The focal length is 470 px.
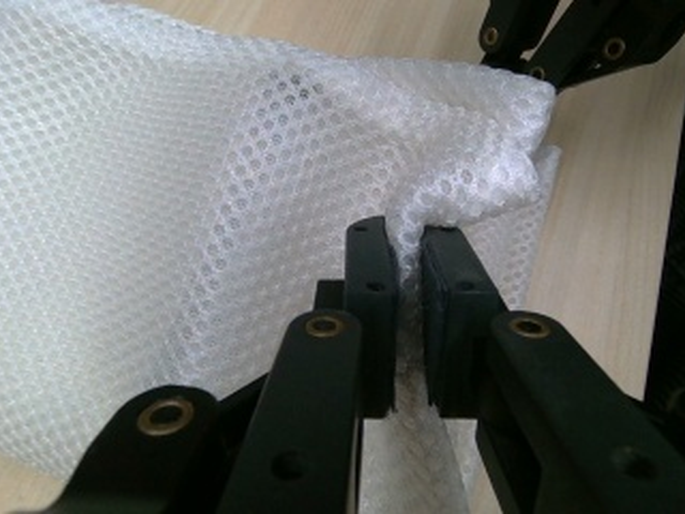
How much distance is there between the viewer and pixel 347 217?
118mm

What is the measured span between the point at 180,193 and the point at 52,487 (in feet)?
0.333

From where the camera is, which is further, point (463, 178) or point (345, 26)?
point (345, 26)

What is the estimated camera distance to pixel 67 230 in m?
0.141

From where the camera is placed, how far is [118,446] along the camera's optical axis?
2.20 inches

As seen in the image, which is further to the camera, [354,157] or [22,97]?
[22,97]

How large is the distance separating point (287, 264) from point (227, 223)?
1.8 cm

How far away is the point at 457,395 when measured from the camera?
82mm

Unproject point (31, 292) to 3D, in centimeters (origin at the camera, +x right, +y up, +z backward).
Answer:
(-9.0, -1.0, -13.8)

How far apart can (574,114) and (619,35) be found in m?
0.076

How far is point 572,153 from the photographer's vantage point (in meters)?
0.181

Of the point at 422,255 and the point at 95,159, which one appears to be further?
the point at 95,159

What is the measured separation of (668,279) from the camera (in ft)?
0.629

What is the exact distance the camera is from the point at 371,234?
0.333 feet

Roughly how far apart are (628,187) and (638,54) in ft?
0.242

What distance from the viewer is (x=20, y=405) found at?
0.431ft

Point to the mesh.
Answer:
(180, 215)

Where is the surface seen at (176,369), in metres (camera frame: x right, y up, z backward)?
(-0.041, -0.028, -0.118)
